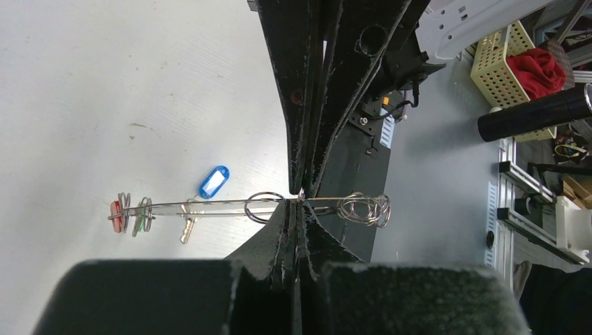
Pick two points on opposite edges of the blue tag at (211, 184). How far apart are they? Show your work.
Real size ≈ 4.8 cm
Edge pixels: (201, 197), (226, 167)
Size in the image = √((226 - 201)² + (197 - 167)²) = 39 px
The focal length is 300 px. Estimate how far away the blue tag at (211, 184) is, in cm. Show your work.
Distance from the camera = focal length · real size / size in the image = 300 · 4.8 / 39 = 36.9 cm
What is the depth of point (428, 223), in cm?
58.8
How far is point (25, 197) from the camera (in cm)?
28.7
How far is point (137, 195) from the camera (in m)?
0.337
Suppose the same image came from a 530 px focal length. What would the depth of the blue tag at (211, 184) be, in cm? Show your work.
Distance from the camera = focal length · real size / size in the image = 530 · 4.8 / 39 = 65.2 cm
